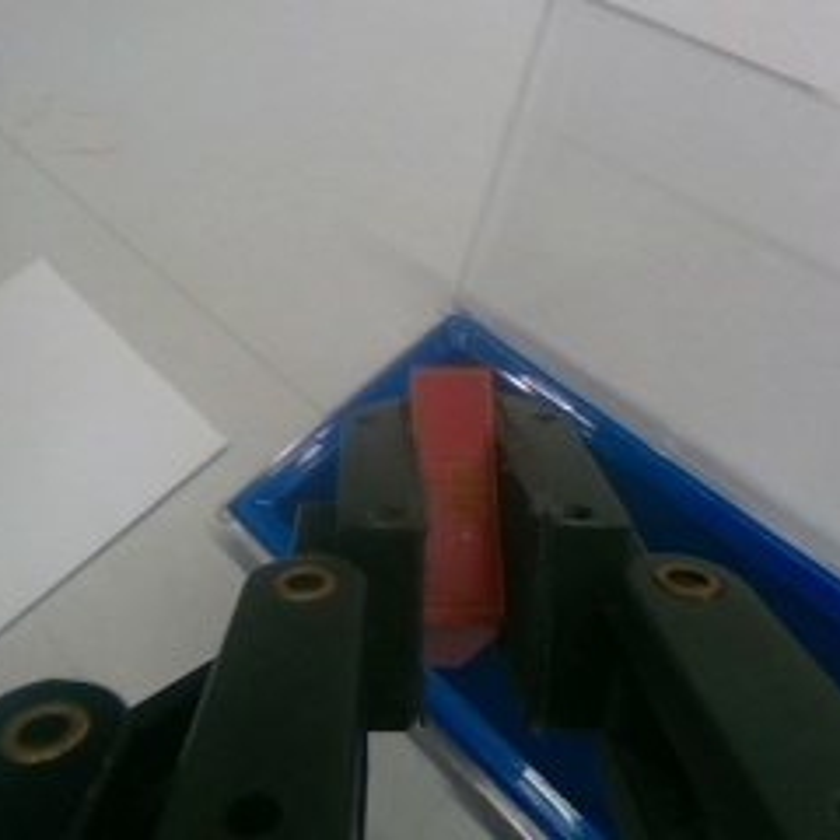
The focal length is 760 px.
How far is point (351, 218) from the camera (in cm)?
25.7
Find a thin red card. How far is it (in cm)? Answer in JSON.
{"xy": [456, 509], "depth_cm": 9.3}
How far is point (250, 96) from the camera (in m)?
0.298
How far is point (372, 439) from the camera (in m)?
0.097
